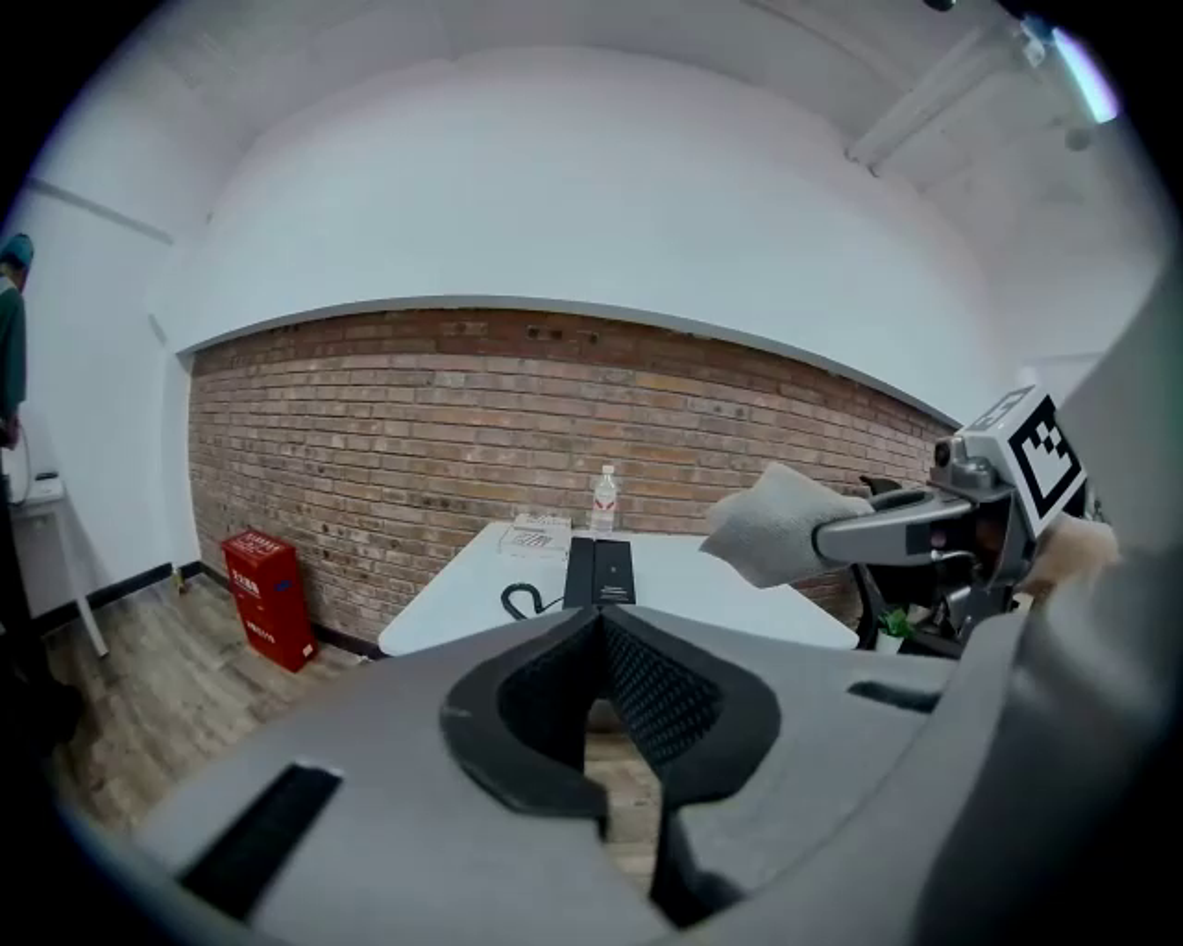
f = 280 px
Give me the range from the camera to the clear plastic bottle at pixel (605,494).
~778 mm

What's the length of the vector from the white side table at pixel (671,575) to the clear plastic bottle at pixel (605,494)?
~281 mm

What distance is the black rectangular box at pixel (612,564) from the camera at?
~499 mm

